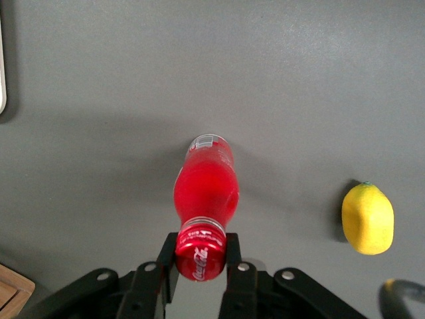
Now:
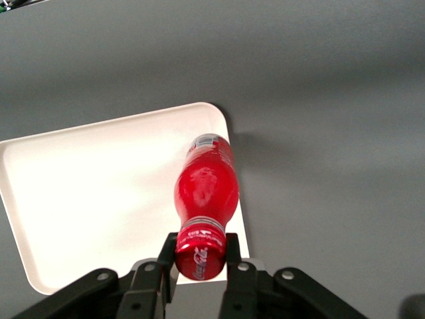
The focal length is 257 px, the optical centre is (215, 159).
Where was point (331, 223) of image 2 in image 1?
[122, 87]
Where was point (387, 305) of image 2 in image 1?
[165, 209]
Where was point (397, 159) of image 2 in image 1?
[220, 27]
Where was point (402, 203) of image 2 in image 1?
[211, 89]
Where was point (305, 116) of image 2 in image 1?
out of view
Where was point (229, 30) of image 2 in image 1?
out of view
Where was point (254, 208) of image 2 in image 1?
[25, 31]
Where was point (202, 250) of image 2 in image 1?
moved
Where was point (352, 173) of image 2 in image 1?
[162, 25]
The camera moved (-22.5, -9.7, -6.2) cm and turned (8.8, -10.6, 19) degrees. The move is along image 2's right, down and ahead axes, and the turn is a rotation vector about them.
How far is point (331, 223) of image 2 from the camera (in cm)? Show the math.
Match in image 1: (122, 87)
Lens distortion: small
Corrected for the turn = (122, 87) rotated by (-8.8, 10.6, -19) degrees = (163, 154)
Shift in x = 163 - 331 = -168 px
Pixels from centre = 163 - 215 = -52 px
Depth = (focal length · move right - pixels from centre · move ahead) / shift = (257 · (-22.5) - (-52) · (-6.2)) / (-168) = (-5782.5 - 322.4) / (-168) = -6104.9 / (-168) = 36.3 cm
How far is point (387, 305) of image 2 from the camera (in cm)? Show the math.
Match in image 1: (165, 209)
Lens distortion: small
Corrected for the turn = (165, 209) rotated by (-8.8, 10.6, -19) degrees = (237, 256)
Shift in x = 237 - 387 = -150 px
Pixels from centre = 237 - 215 = 22 px
Depth = (focal length · move right - pixels from centre · move ahead) / shift = (257 · (-22.5) - 22 · (-6.2)) / (-150) = (-5782.5 - (-136.4)) / (-150) = -5646.1 / (-150) = 37.6 cm
